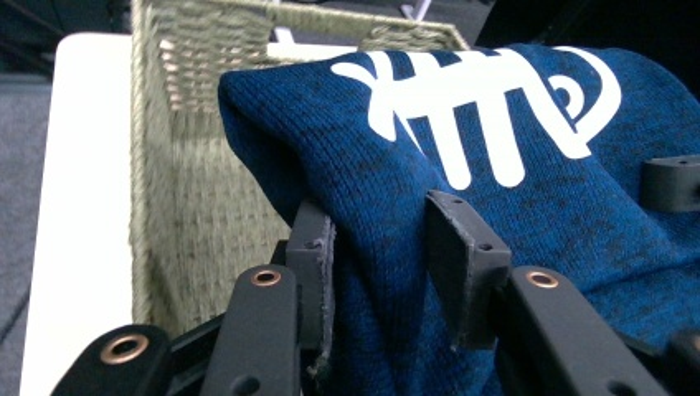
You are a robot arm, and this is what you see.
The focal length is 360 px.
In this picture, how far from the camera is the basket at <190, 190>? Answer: 29.2 cm
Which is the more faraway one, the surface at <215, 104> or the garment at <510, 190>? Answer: the surface at <215, 104>
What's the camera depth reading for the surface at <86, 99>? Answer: 31.8 cm
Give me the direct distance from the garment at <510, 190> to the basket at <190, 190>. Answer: 24.8 cm
